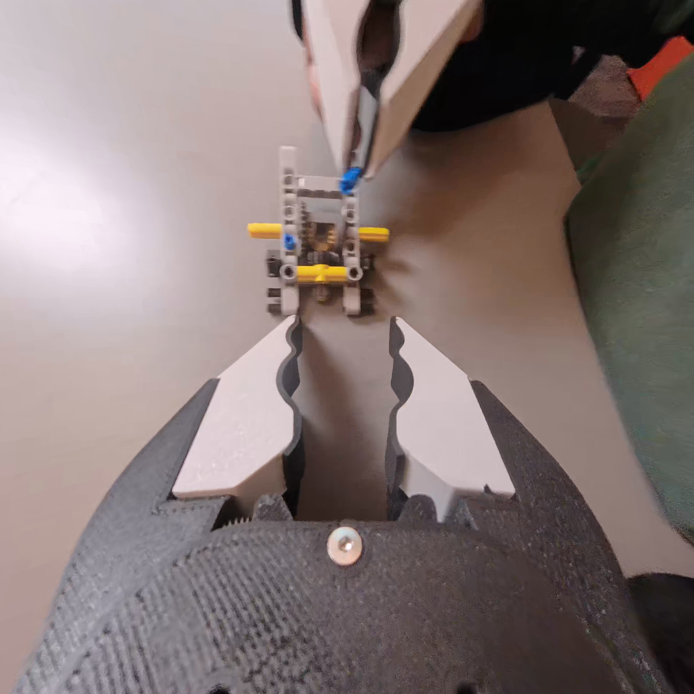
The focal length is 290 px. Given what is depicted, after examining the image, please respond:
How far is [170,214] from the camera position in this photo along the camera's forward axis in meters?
0.161

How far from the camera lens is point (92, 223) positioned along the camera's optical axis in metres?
0.153

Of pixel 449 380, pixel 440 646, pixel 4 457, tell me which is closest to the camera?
pixel 440 646

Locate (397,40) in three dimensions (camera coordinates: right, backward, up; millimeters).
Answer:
(18, -103, 108)

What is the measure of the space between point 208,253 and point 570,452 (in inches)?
8.94

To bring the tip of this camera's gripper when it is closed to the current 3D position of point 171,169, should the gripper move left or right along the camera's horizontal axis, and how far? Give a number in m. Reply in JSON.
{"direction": "left", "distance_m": 0.102}

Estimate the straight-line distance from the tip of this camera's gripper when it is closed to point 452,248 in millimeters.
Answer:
89

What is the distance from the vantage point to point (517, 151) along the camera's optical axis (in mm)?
216

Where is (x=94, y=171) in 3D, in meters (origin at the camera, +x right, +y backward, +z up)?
(-0.140, -0.161, 0.097)

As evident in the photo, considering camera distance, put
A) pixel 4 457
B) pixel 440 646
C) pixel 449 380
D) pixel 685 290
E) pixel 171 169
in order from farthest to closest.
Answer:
pixel 171 169 > pixel 685 290 > pixel 4 457 > pixel 449 380 > pixel 440 646

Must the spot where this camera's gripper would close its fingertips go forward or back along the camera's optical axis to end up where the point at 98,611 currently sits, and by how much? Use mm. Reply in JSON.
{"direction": "back", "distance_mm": 107}

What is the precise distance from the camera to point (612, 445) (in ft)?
0.543

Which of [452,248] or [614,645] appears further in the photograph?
[452,248]

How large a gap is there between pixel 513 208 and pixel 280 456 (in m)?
0.222

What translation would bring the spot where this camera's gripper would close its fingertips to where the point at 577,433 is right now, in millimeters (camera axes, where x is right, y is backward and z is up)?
(130, -11, -63)

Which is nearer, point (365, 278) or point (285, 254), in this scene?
point (285, 254)

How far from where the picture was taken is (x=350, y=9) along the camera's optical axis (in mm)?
97

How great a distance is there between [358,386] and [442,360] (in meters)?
0.060

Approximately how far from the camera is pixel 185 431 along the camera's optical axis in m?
0.075

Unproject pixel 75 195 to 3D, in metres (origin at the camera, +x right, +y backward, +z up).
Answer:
(-0.145, -0.156, 0.081)

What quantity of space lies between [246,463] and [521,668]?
5.7 cm

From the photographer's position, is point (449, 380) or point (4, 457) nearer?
point (449, 380)

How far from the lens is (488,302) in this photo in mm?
179

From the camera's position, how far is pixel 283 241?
5.62 inches

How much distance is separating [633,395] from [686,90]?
150mm

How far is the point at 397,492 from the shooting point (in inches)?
5.35

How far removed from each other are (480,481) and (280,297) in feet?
0.405
